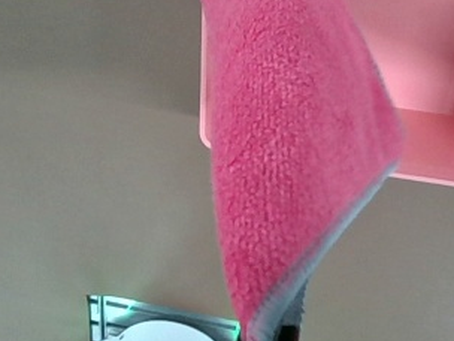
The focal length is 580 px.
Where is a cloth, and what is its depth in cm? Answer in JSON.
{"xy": [284, 147], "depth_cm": 15.5}
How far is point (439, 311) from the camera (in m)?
0.654
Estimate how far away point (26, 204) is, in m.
0.624
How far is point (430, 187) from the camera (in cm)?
56.8
